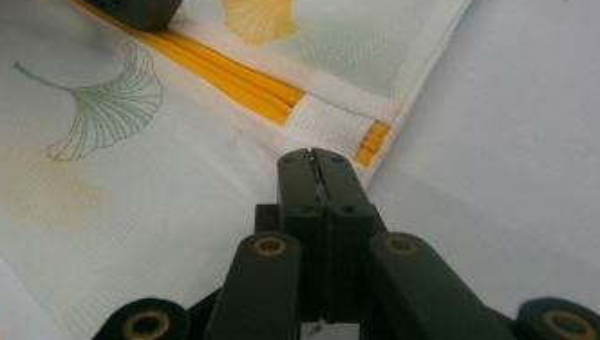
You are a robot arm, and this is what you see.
Is pixel <232, 93> out past 20 centimetres from the camera? Reply YES or NO.
NO
In terms of distance to the camera, which is greater: pixel <573, 149> or pixel <51, 113>?
Pixel <51, 113>
Depth estimate for pixel <178, 188>, please.
12.1 centimetres
As seen in the photo, which lies farther from the camera: pixel <534, 246> or pixel <262, 18>?
Pixel <262, 18>
If you stretched a string from pixel <51, 113> straight to pixel <42, 248>, how long would it be?
5.3 centimetres
Give the depth of pixel <42, 248> relative to the camera.
12.6 centimetres
Straight-line distance, pixel <232, 93> to pixel <178, 188>?
3.6 centimetres
